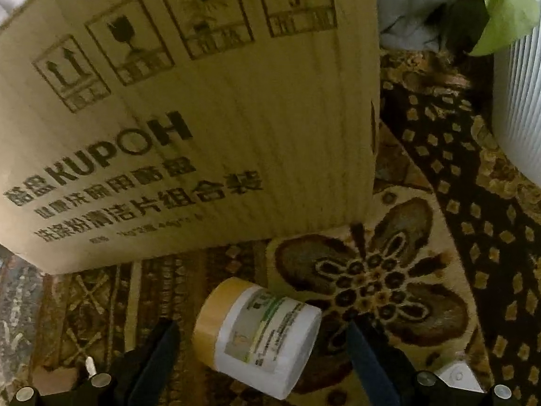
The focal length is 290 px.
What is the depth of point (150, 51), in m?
0.058
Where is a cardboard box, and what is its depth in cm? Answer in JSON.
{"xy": [185, 92], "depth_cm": 7.2}
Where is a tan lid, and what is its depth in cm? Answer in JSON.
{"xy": [224, 295], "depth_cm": 10.7}
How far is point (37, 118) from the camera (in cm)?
6.8
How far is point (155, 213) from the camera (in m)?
0.125
